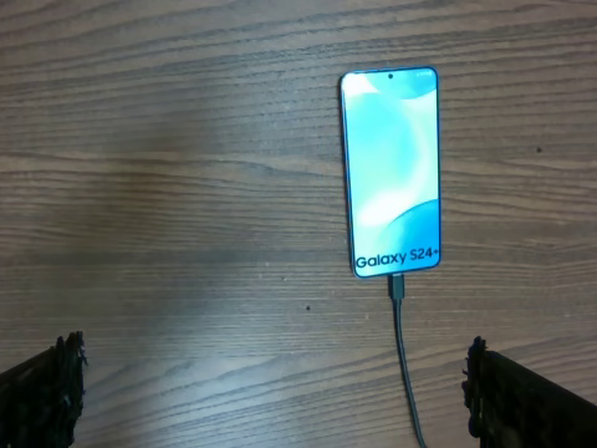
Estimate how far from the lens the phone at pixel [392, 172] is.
Looks like 31.5 cm.
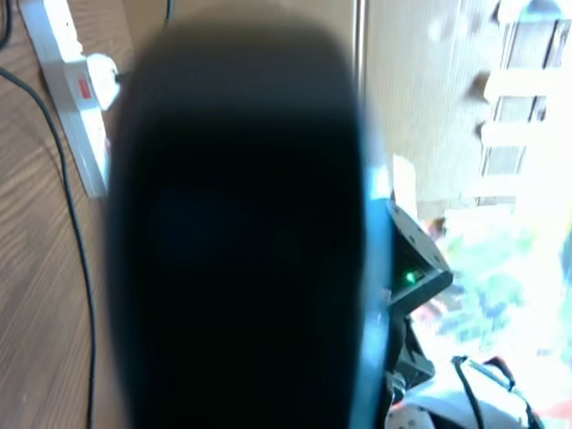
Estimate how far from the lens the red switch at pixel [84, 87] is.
Looks like 34.9 cm.
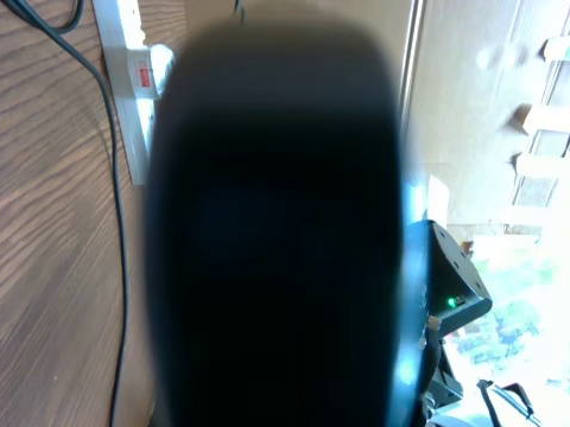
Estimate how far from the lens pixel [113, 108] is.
Looks like 38.9 cm.
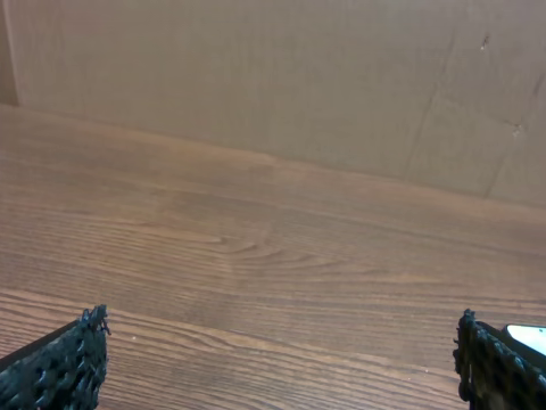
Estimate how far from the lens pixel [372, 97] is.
Looks like 57.0 cm.
